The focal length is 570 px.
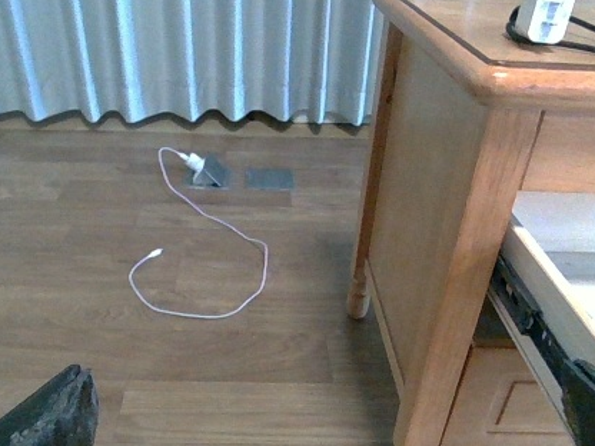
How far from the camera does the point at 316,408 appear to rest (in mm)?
788

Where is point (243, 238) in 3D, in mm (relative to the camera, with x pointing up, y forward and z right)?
(-33, 1218, -115)

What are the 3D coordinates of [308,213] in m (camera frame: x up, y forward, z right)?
(0.020, 1.330, 0.023)

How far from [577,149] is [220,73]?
1452 mm

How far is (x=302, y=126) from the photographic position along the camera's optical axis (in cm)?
187.3

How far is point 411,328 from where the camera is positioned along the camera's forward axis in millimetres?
610

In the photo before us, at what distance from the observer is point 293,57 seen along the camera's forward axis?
177.1cm

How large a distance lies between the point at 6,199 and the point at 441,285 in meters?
1.18

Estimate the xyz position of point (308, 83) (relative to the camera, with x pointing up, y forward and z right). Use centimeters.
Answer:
(43.0, 182.5, 3.1)

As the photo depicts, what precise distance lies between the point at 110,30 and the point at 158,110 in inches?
10.44

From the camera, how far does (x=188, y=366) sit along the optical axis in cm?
85.1

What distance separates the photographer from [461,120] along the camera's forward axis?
462mm

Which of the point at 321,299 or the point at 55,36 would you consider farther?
the point at 55,36

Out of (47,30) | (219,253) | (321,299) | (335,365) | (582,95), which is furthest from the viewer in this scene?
(47,30)

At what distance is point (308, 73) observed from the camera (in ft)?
5.93

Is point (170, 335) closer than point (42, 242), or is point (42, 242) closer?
point (170, 335)

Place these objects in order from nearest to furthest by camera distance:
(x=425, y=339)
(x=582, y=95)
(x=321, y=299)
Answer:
(x=582, y=95)
(x=425, y=339)
(x=321, y=299)

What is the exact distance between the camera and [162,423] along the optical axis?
29.40 inches

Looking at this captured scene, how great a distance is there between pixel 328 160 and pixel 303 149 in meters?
0.10

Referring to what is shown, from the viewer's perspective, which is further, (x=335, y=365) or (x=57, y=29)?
(x=57, y=29)

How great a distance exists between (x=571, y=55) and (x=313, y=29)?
1.40 metres

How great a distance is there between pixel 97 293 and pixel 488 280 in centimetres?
74.5

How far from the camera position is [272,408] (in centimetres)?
78.4
